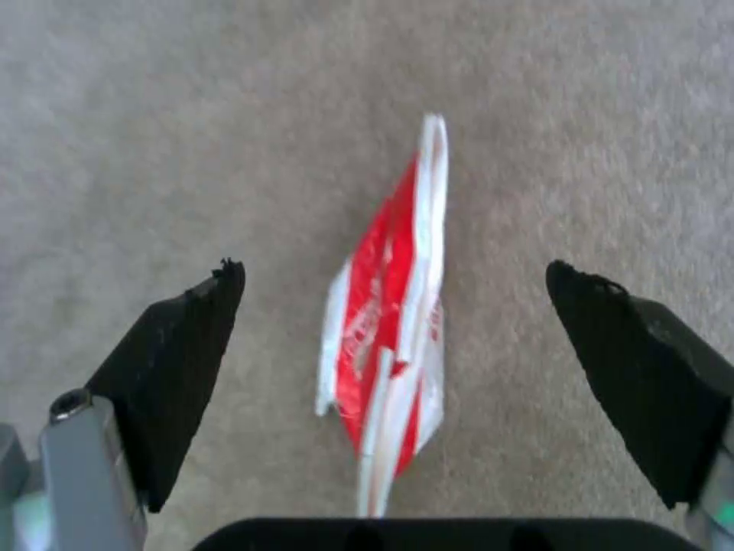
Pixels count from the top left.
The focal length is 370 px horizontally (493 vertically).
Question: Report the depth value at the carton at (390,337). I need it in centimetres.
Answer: Estimated at 17.9cm.

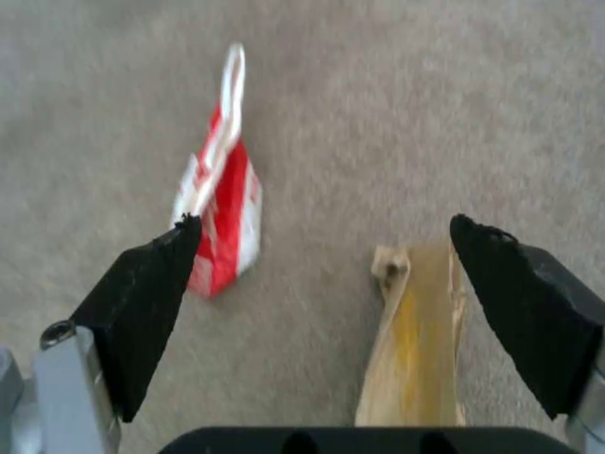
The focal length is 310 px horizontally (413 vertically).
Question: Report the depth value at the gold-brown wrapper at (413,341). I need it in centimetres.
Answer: Estimated at 21.5cm.

